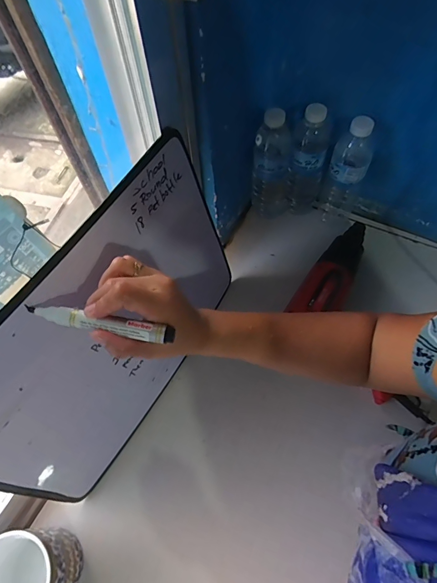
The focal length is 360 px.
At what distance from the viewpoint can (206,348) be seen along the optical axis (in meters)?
0.367

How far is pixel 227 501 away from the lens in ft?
1.599

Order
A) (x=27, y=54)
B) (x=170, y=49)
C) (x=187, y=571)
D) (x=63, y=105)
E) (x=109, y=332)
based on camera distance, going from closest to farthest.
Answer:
(x=109, y=332), (x=170, y=49), (x=187, y=571), (x=27, y=54), (x=63, y=105)

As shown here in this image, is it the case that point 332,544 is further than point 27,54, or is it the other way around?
point 27,54

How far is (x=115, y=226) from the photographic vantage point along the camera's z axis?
0.373m

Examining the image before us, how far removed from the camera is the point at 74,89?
1.698ft

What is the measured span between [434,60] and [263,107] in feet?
0.766

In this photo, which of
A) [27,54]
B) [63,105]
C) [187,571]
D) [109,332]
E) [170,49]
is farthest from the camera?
[63,105]

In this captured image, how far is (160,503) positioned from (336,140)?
58.1 cm

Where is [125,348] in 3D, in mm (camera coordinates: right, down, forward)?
(-79, 48, 309)

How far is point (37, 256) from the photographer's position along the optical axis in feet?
1.080

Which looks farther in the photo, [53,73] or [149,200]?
[53,73]

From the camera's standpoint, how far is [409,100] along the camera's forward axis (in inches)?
20.21

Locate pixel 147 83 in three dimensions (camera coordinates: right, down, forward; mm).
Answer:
(-68, -201, 352)

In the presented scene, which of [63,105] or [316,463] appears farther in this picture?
[63,105]

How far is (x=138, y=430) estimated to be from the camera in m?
0.522

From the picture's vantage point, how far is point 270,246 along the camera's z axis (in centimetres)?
66.9

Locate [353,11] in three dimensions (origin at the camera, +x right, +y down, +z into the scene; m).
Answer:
(0.185, -0.383, 0.498)

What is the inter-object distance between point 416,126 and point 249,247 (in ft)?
1.035

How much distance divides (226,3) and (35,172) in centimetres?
199.4

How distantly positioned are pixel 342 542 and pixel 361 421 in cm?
15.2

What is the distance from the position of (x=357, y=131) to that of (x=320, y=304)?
251mm

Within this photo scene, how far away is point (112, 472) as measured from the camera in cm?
49.0
